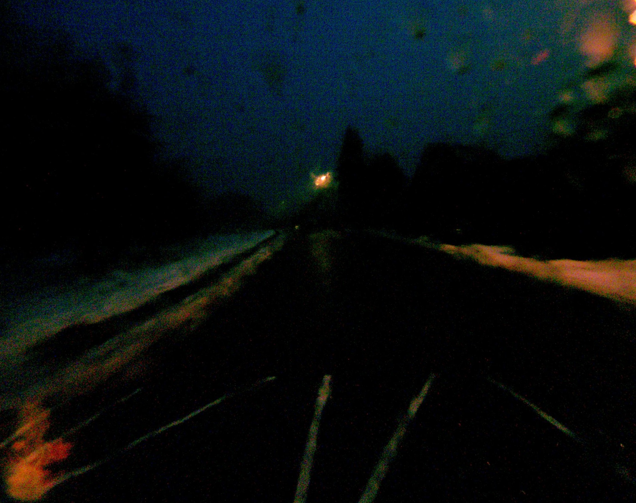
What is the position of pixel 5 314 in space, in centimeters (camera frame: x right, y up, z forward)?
(-659, -129, 698)

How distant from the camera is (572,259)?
888 centimetres

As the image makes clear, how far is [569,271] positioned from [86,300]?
11665 millimetres

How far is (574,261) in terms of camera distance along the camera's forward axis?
1013 cm

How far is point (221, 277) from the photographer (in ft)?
29.7

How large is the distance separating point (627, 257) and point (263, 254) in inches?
474

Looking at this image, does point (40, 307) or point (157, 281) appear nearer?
point (40, 307)

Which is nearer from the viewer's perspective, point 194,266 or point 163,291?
point 163,291

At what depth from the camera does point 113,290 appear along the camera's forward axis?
7.80 m

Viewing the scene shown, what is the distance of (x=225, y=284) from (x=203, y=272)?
229cm

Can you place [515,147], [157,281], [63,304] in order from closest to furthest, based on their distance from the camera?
1. [515,147]
2. [63,304]
3. [157,281]

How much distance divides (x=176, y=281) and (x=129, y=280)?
207 cm

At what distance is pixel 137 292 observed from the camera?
7229 millimetres

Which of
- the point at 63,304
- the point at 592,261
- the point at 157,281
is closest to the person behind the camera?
the point at 63,304

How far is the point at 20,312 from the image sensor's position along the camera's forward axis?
6.99 meters

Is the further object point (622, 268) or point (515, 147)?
point (622, 268)

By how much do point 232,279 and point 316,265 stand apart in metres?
3.32

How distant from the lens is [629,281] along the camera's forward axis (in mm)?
6834

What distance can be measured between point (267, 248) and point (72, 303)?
964 centimetres

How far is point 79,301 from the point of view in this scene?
23.2 feet

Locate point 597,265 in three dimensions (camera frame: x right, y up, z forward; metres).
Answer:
(8.51, -0.41, 9.38)

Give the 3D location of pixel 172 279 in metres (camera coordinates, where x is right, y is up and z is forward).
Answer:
(-3.78, -0.70, 8.34)

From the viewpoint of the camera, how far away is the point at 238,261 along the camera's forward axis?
11.9 metres
